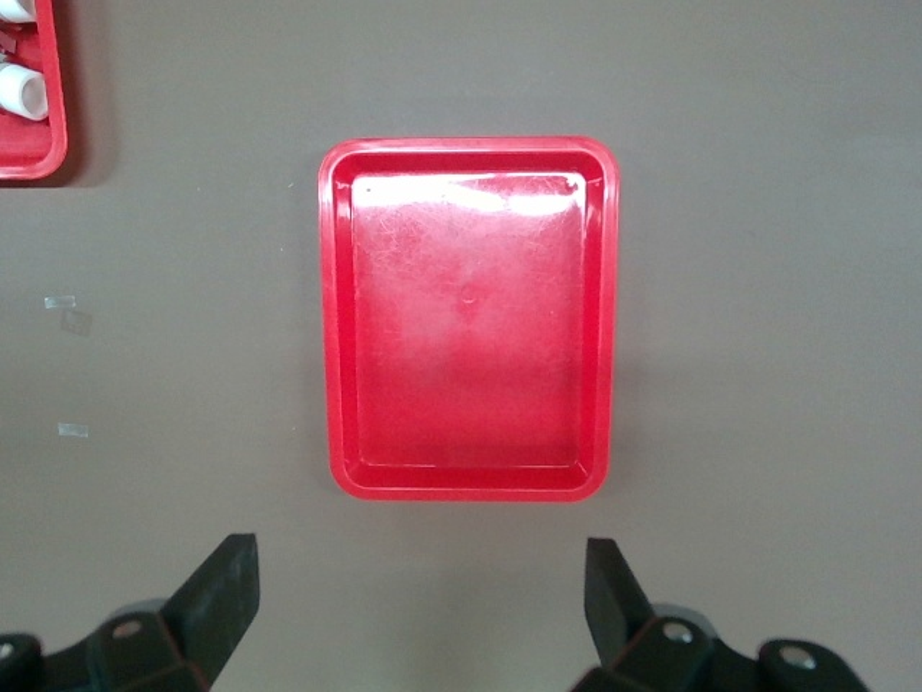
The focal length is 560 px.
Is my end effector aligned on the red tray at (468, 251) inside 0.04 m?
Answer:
No
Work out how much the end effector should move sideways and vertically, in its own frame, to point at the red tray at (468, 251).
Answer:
Right: 0.018 m / up: 0.108 m
